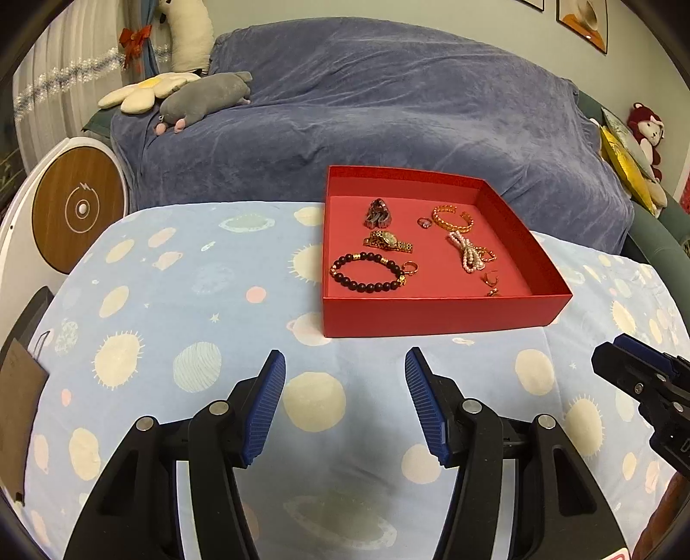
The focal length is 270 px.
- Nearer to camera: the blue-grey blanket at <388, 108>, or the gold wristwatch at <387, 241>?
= gold wristwatch
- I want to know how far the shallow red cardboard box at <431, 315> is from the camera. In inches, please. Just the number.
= 7.7
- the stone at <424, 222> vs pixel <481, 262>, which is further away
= stone at <424, 222>
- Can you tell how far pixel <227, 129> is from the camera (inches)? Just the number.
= 27.1
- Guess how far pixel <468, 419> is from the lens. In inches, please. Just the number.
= 2.7
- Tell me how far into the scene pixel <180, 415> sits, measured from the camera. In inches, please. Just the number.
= 6.2
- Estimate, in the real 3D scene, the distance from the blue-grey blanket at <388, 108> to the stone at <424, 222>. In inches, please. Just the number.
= 31.0
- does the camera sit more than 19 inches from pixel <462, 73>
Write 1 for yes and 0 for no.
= 1
